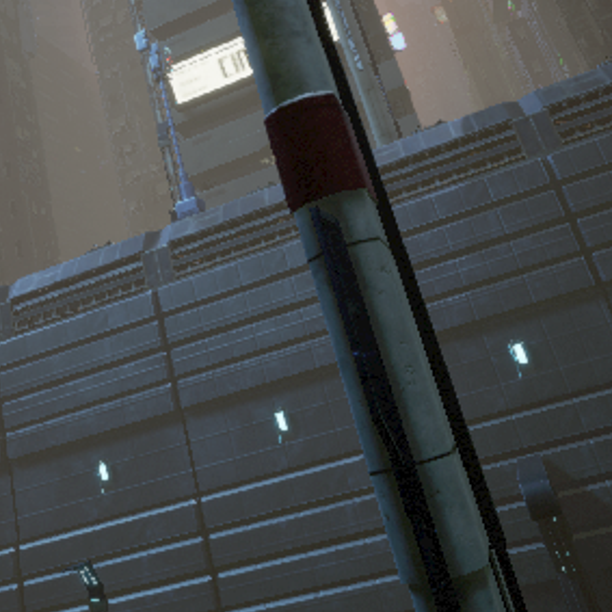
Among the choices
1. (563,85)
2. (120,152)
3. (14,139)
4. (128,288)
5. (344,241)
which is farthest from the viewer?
(120,152)

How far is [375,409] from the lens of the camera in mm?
5883

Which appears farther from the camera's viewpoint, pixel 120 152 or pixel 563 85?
pixel 120 152

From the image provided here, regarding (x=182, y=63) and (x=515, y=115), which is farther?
(x=182, y=63)

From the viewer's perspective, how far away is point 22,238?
46660 millimetres

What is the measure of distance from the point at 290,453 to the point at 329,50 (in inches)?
553

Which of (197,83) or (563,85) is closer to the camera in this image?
(563,85)

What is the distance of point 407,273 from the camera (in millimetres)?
7638

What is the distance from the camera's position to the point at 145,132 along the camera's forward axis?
68693mm

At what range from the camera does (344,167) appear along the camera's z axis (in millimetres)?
6879

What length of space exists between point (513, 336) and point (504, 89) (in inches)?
2409

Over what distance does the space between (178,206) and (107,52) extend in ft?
180

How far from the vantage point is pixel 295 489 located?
65.3ft

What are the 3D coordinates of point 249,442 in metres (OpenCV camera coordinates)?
(-1.63, 3.57, 20.54)

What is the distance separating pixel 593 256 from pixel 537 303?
6.13ft

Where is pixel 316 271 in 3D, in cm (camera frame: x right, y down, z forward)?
(9, -39, 695)

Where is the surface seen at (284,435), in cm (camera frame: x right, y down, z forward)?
(-66, 334, 2029)

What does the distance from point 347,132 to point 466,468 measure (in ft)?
11.5

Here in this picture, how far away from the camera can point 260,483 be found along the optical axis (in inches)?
796

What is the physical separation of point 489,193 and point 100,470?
45.2 feet

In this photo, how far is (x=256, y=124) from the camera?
110 feet

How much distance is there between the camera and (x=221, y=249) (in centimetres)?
2139

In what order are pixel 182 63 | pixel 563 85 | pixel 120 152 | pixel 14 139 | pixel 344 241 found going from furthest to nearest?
1. pixel 120 152
2. pixel 14 139
3. pixel 182 63
4. pixel 563 85
5. pixel 344 241
